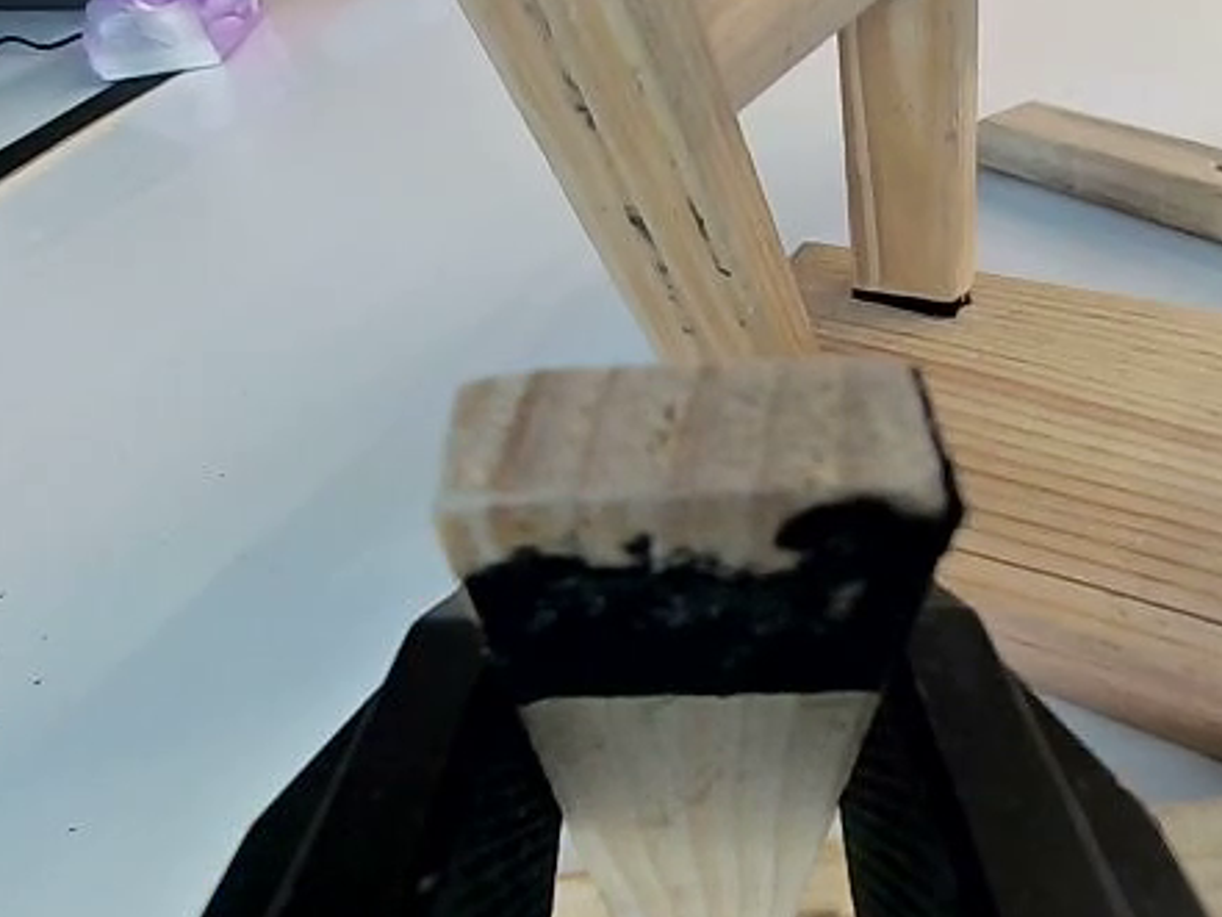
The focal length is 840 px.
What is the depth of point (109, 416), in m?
0.335
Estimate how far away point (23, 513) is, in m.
0.300
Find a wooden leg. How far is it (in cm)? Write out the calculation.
Location: (913, 45)
Edges: (840, 52), (973, 52)
Size in the image = 973 − 840 = 133 px
Actual size ≈ 3.6 cm
Distance from the camera = focal length × actual size ÷ size in the image = 840 × 3.6 ÷ 133 = 22.7 cm
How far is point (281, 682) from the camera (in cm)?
23.5
